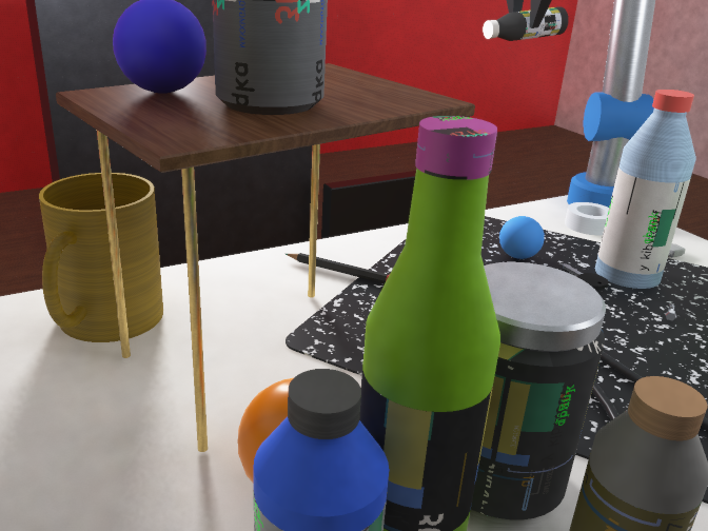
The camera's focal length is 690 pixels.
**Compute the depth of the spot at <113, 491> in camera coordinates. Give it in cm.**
39.4 cm

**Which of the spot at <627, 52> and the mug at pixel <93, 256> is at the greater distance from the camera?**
the spot at <627, 52>

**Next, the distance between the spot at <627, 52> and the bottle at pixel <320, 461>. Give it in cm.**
65.9 cm

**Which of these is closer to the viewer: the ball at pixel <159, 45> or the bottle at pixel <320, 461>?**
the bottle

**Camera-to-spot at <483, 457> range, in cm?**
37.7 cm

